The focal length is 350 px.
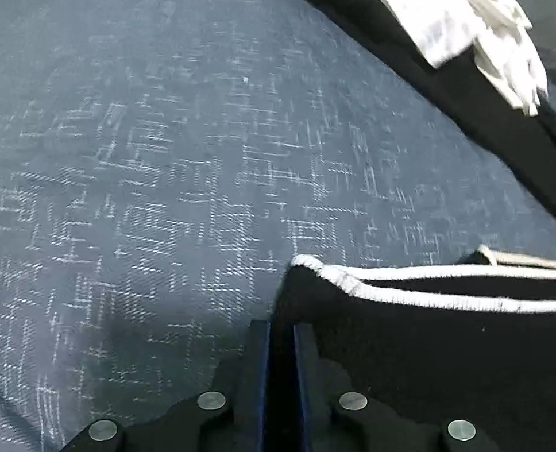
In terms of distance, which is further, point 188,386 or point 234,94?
point 234,94

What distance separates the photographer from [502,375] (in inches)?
5.15

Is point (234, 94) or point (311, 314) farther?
point (234, 94)

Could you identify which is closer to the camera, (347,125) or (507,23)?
(347,125)

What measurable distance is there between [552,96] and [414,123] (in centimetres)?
46.3

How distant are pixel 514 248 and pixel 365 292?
0.501 feet

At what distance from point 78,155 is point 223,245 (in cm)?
8.5

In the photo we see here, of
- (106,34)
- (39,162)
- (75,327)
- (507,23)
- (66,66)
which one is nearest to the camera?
(75,327)

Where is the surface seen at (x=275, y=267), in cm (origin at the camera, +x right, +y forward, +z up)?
(-0.1, 15.1, -1.8)

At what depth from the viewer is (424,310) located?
13.5cm

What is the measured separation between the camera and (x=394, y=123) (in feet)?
0.768

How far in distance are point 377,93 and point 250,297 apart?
18.9 cm

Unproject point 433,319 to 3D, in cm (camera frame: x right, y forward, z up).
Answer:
(6.5, 13.5, -3.9)

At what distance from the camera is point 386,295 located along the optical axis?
135mm

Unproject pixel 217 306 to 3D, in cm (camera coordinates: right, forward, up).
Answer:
(-2.4, 13.6, -3.2)

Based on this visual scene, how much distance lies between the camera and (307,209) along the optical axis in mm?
172

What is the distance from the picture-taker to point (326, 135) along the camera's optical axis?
20.4 cm

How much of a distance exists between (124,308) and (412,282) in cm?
12.2

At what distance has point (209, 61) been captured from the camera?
0.212 meters

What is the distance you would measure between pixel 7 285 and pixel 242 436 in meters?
0.115

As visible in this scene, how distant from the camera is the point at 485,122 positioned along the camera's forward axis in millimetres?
274

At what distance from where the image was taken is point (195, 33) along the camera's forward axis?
0.226m

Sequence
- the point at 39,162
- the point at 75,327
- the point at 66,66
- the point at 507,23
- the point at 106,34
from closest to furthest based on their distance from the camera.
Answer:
the point at 75,327, the point at 39,162, the point at 66,66, the point at 106,34, the point at 507,23
